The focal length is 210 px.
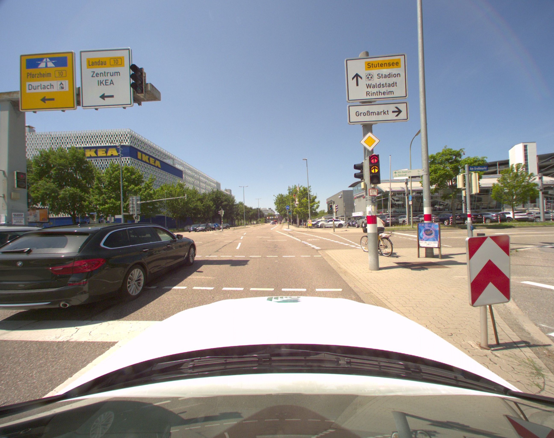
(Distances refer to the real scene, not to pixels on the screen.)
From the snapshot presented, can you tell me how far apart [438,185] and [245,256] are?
20981 millimetres

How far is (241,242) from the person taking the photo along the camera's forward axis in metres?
13.8

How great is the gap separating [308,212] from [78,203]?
186ft

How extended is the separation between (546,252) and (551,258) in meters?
1.13

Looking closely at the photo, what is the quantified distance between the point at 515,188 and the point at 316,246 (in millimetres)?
27827

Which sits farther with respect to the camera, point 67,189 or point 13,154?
point 67,189

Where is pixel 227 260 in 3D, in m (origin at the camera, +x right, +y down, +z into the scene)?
(-2.00, 1.57, 7.73)

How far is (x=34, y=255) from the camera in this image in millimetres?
2842

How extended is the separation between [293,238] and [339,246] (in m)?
5.38

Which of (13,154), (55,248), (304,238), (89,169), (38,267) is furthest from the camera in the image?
(89,169)

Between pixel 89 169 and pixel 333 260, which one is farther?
pixel 89 169

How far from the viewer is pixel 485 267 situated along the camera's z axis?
5.92 meters

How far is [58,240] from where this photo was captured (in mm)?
3063

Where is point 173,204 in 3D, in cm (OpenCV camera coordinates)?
(-2821, -329, 5434)

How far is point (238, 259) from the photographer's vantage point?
7921 millimetres

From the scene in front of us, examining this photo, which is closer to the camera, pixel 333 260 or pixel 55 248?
pixel 55 248

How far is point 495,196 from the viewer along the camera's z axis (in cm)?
2534

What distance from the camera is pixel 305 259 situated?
7.69 metres

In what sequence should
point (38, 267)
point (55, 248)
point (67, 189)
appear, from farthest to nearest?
point (67, 189) > point (55, 248) > point (38, 267)

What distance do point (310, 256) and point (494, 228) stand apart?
21.4 m

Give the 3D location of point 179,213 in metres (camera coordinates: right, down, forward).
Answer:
(-27.23, -1.05, 55.80)

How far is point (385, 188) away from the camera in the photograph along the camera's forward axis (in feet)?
142

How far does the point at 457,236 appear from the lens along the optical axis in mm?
13841
